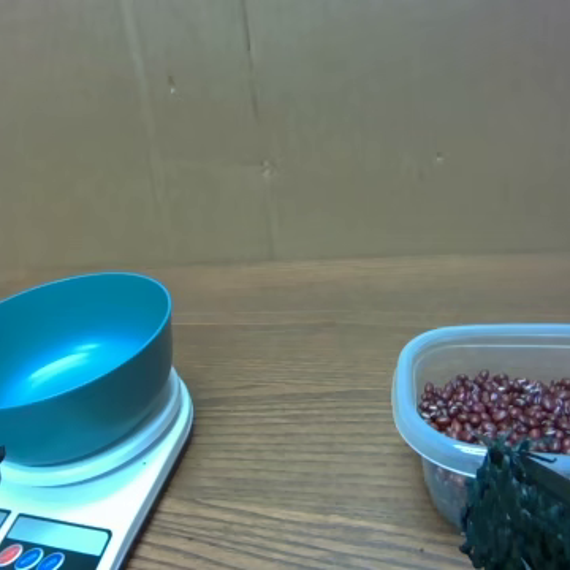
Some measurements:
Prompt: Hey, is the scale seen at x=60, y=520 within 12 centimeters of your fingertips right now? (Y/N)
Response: N

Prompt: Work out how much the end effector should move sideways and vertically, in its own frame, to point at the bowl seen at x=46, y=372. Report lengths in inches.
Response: left 5.8, down 6.5

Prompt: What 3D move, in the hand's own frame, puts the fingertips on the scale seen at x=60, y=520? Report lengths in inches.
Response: left 4.0, down 7.2, forward 5.7

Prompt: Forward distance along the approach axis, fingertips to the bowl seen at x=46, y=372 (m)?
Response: 0.271

